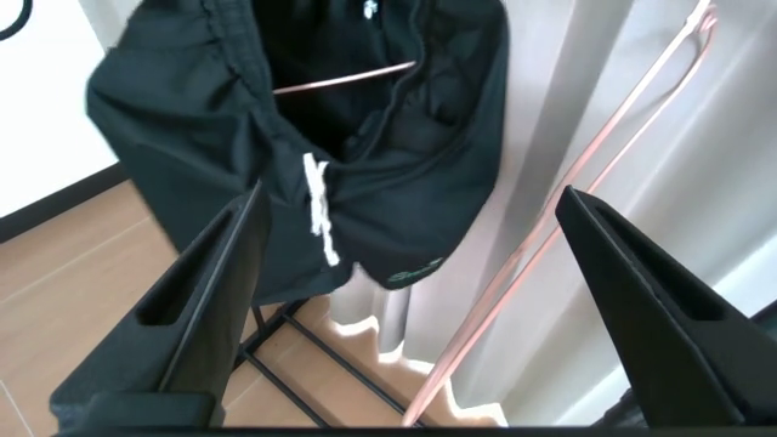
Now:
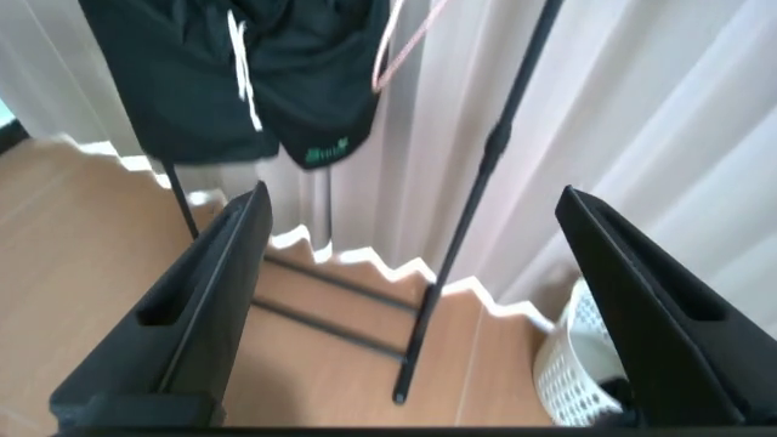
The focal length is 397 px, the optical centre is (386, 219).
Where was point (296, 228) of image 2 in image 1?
[366, 319]
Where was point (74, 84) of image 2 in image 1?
hidden
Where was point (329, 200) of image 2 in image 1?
[404, 312]
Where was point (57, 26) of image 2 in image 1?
hidden
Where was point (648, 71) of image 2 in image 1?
out of view
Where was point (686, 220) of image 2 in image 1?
out of view
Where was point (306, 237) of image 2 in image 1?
[375, 329]
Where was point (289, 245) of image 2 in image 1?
[354, 334]
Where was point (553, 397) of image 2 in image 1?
out of view
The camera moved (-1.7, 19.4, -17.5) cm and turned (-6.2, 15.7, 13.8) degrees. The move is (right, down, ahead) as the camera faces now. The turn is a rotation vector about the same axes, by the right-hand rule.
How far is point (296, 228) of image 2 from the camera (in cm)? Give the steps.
In image 1: (366, 319)
Lens distortion: small
Without the rotation = (366, 319) rotated by (6.2, -15.7, -13.8) degrees = (276, 293)
Shift in y = 293 - 228 = 65 px
Pixels from centre = 293 - 219 = 74 px
Depth = (focal length · move down - pixels from centre · move ahead) / shift = (397 · 19.4 - 74 · (-17.5)) / 65 = (7701.8 - (-1295)) / 65 = 8996.8 / 65 = 138.4 cm
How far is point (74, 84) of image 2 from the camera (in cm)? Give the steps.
In image 1: hidden, so can't triangulate
Depth by eye ≈ 128.3 cm
